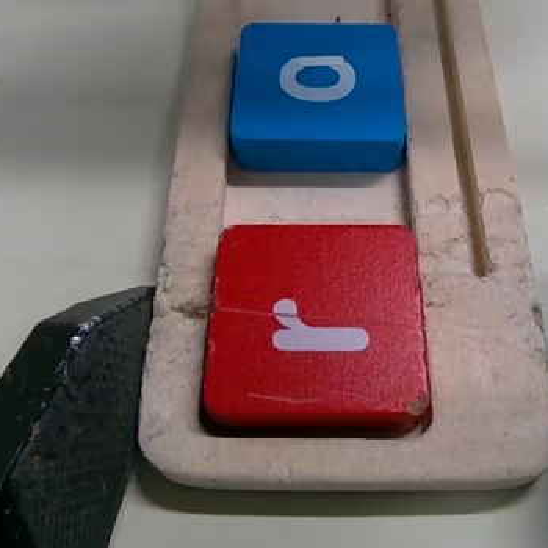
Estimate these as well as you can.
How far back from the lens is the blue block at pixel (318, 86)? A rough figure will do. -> Depth: 5 in.
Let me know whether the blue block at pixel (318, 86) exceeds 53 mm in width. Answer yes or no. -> No
